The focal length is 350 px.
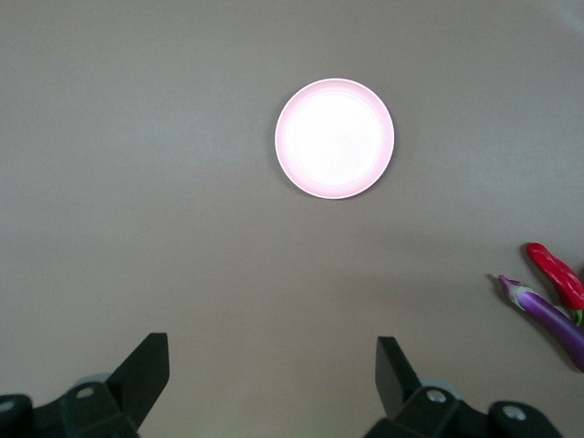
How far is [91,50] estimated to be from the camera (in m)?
0.62

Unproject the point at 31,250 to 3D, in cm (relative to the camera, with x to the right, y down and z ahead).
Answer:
(-49.9, 5.2, 66.4)

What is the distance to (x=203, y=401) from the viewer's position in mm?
678

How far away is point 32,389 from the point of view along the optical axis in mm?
694

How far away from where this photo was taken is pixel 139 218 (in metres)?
0.65

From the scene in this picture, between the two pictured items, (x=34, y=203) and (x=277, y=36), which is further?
(x=34, y=203)

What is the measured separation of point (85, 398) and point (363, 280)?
22.40 inches

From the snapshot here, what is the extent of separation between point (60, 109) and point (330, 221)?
1.726ft

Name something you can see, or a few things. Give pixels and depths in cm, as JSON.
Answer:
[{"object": "pink plate", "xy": [336, 137], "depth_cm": 60.8}]

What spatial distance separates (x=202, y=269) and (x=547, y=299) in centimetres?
62.5

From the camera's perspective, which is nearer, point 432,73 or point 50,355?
point 432,73

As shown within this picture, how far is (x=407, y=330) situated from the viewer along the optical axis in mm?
643

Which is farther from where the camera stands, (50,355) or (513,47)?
(50,355)

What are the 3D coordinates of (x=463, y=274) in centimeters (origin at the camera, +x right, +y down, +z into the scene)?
(30.0, 9.1, 62.8)

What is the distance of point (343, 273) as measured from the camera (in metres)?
0.64

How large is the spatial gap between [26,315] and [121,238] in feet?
0.82

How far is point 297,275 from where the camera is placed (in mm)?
642

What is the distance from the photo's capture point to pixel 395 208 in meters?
0.62
